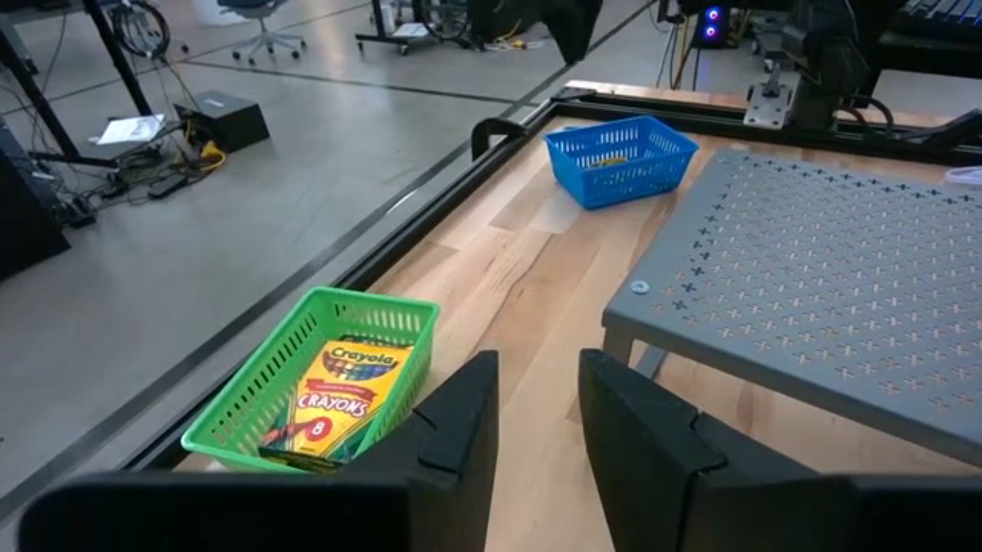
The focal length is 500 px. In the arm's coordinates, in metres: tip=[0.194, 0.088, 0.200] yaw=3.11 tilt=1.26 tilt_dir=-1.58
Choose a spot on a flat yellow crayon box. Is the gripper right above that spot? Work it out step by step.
Flat yellow crayon box: pixel (341, 394)
Spot straight below the gripper: (545, 540)
Offset right in the image ≈ -0.130 m
Offset up in the image ≈ 0.147 m
Image right, in the arm's axes = (cos(yaw), sin(yaw)) = (cos(3.11), sin(3.11)) = (-1.000, 0.032)
Image up, in the arm's axes = (-sin(yaw), cos(yaw)) = (-0.032, -1.000)
Move = offset right × image right + offset up × image up = -0.130 × (-1.000, 0.032) + 0.147 × (-0.032, -1.000) = (0.125, -0.151) m
New position = tip + move = (0.194, 0.088) + (0.125, -0.151) = (0.319, -0.063) m
Length of the move = √(0.125² + (-0.151)²) = 0.196 m
Lined up (within 0.02 m)? 0.196 ≥ 0.02, so no
